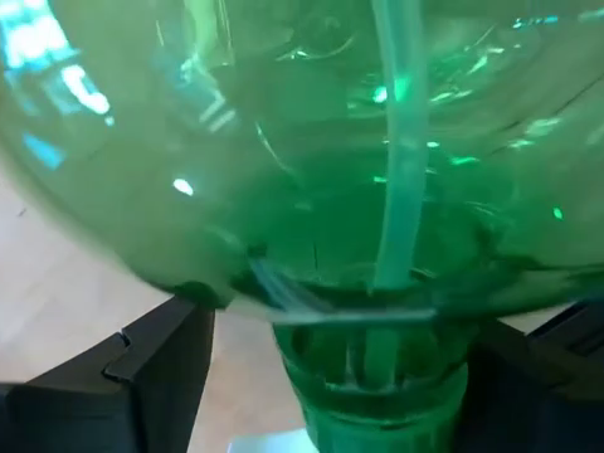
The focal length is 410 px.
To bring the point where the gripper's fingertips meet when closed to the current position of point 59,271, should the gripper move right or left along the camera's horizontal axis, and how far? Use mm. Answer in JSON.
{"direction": "left", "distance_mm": 68}

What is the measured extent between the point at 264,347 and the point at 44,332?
6.5 cm

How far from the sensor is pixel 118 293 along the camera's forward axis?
10.9 cm

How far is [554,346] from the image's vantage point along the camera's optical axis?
72 millimetres

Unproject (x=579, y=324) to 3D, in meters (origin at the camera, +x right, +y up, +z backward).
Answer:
(0.076, -0.027, -0.117)

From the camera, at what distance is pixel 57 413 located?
3.8 cm

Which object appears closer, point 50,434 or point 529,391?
point 50,434

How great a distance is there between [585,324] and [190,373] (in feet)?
0.351

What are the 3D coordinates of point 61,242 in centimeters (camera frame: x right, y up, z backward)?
(-6.5, -0.4, -10.4)

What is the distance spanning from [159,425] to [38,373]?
0.078m

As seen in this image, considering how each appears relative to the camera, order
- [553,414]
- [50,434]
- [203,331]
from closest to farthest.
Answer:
[50,434], [553,414], [203,331]

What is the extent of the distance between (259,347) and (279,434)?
33 mm

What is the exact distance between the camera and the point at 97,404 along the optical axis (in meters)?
0.046

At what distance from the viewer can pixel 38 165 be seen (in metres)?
0.103

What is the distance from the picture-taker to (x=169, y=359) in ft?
0.225

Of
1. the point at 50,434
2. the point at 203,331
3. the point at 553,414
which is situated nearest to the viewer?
the point at 50,434

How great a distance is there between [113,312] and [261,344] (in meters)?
0.043

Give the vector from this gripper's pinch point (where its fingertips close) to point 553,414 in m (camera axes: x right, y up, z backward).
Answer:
(0.033, -0.006, 0.052)

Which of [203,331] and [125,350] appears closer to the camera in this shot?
[125,350]

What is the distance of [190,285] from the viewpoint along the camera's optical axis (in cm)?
11.6

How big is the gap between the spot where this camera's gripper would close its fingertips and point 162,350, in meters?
0.050

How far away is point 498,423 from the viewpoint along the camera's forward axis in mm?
69

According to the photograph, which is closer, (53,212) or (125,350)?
(125,350)

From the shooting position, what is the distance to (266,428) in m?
0.127

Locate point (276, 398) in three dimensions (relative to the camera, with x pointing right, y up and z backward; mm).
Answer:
(-8, -52, -123)
